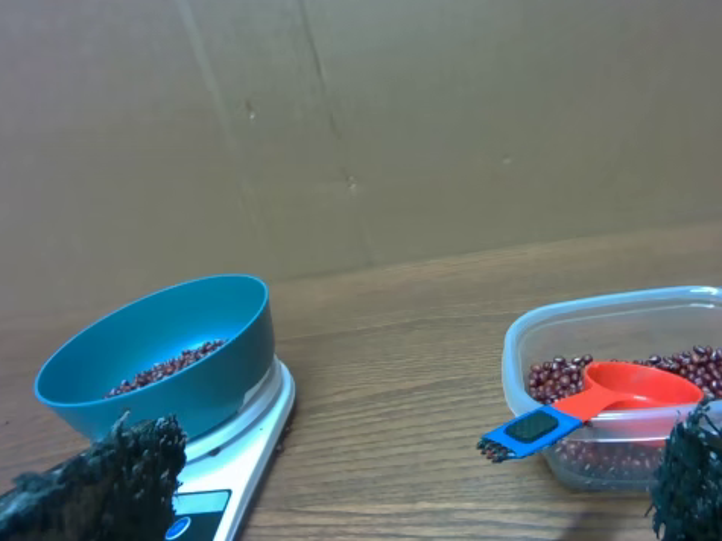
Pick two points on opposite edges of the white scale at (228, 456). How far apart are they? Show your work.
Actual span ≈ 5.2 cm
Edge pixels: (199, 437), (265, 469)
Span in pixels = √((265 - 199)² + (469 - 437)²) = 73 px
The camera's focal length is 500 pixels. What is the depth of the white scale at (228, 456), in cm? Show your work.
Distance = focal length · actual span / span in pixels = 500 · 5.2 / 73 = 35.6 cm
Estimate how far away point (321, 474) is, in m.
0.346
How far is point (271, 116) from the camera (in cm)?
59.2
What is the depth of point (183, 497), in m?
0.325
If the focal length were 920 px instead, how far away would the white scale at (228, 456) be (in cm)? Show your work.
Distance = focal length · actual span / span in pixels = 920 · 5.2 / 73 = 65.5 cm
